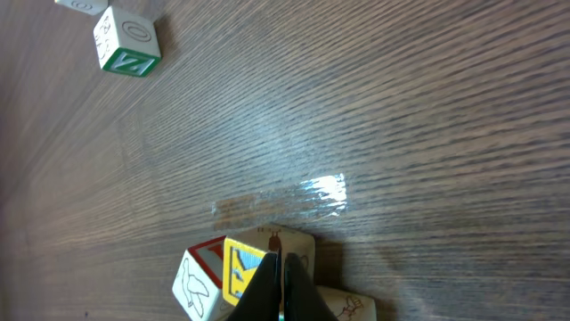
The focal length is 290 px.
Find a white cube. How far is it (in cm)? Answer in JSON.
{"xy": [123, 31], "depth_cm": 18.4}
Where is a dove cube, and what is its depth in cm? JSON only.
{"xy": [197, 286], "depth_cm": 14.1}
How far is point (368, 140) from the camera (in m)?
0.12
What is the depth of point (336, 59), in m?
0.12
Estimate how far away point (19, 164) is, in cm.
46.6
